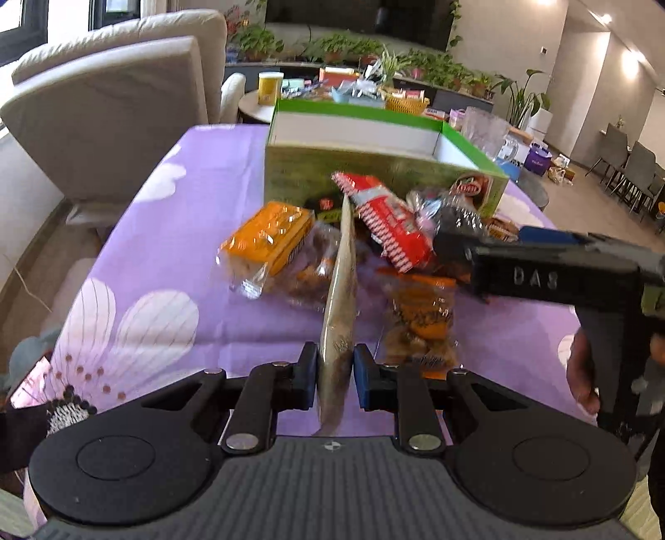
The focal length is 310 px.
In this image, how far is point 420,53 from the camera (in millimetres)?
2051

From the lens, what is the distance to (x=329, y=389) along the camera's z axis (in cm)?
11.7

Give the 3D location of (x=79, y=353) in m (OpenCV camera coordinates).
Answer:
(-0.178, 0.053, 0.161)

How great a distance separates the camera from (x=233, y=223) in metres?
0.28

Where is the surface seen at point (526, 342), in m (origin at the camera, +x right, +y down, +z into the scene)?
(0.165, 0.055, 0.225)

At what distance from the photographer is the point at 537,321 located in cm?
24.3

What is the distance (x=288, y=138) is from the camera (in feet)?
1.28

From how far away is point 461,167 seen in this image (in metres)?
0.29

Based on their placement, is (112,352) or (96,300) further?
(96,300)

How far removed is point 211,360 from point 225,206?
0.566 ft

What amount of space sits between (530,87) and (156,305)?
3586 mm

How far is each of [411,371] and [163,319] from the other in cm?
17.5

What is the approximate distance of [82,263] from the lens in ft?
2.77

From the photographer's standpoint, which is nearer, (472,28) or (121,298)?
(121,298)

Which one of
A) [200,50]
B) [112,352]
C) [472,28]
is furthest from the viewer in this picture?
[472,28]

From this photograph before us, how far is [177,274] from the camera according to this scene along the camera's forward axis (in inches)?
8.88

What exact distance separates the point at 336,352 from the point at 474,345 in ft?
0.47

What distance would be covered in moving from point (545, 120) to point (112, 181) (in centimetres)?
350.4

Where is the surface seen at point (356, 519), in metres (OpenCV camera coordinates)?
(0.004, 0.040, 0.040)

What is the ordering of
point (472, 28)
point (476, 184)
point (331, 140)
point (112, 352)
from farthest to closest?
1. point (472, 28)
2. point (331, 140)
3. point (476, 184)
4. point (112, 352)

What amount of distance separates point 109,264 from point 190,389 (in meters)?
0.21

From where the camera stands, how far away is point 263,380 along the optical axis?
88 mm
